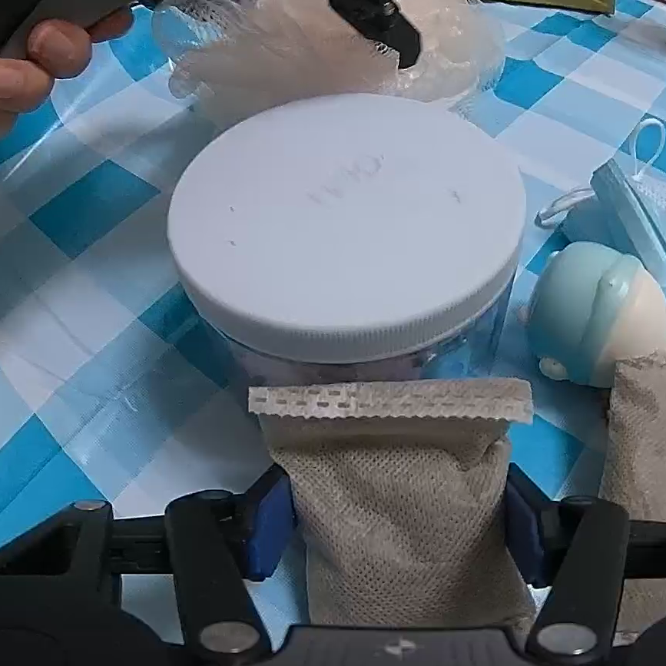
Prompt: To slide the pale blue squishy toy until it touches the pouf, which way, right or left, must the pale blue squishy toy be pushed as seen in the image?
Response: left

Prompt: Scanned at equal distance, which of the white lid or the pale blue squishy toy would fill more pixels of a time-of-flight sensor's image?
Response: the white lid

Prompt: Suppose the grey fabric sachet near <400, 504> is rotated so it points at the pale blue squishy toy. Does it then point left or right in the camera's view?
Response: right

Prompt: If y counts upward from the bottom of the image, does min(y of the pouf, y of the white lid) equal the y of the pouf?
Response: no

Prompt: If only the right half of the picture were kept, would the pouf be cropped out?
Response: no

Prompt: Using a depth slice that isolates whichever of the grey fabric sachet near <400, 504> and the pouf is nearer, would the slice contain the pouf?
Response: no

